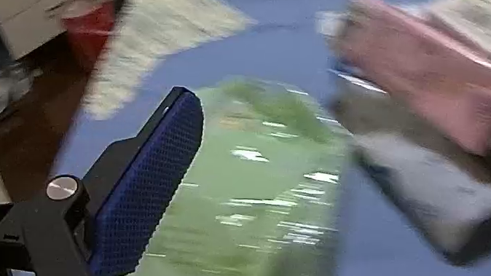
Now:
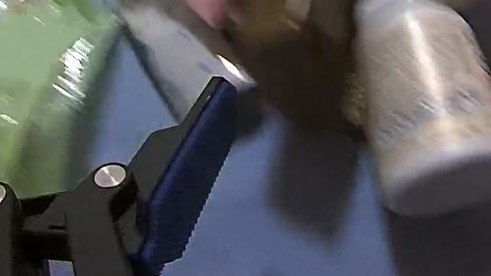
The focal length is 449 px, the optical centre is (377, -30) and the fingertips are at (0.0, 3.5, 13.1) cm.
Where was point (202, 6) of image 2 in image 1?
[463, 135]
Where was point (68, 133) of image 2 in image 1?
[317, 258]
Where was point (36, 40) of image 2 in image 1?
[268, 160]
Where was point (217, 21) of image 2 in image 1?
[481, 149]
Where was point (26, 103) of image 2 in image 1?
[268, 226]
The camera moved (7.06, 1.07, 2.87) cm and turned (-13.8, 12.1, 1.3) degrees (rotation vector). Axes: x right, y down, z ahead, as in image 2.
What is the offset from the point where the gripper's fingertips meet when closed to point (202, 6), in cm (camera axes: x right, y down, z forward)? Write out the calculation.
Same point in image 1: (463, 135)
Lens distortion: too large to triangulate
Depth by eye ≈ 17.5 cm
Right of the camera ≈ -7.2 cm
Down from the camera ≈ 1.5 cm
From the fingertips = (right, down, depth) − fingertips = (-7.2, 1.5, 17.5) − (0.0, 3.5, 13.1) = (-7.2, -2.0, 4.4) cm
Between the fingers? no
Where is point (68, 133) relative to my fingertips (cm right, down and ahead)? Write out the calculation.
Same point in image 1: (317, 258)
Lens distortion: too large to triangulate
Depth by eye ≈ 14.3 cm
Right of the camera ≈ -12.7 cm
Down from the camera ≈ 6.7 cm
From the fingertips = (right, down, depth) − fingertips = (-12.7, 6.7, 14.3) − (0.0, 3.5, 13.1) = (-12.7, 3.2, 1.2) cm
Between the fingers? no
